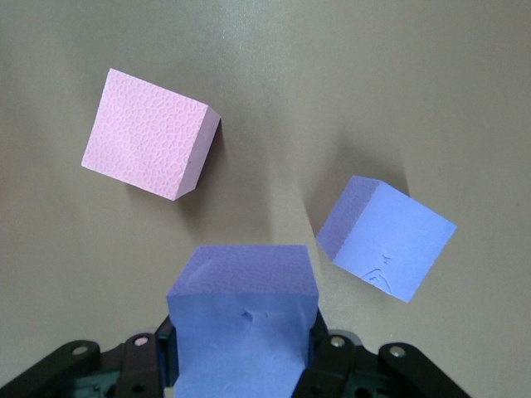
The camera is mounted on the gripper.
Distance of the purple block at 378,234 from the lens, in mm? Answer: 204 millimetres
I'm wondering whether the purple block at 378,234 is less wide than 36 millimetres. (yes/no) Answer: no
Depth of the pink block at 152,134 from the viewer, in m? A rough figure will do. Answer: 0.19 metres
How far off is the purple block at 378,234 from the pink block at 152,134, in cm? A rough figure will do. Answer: 15 centimetres
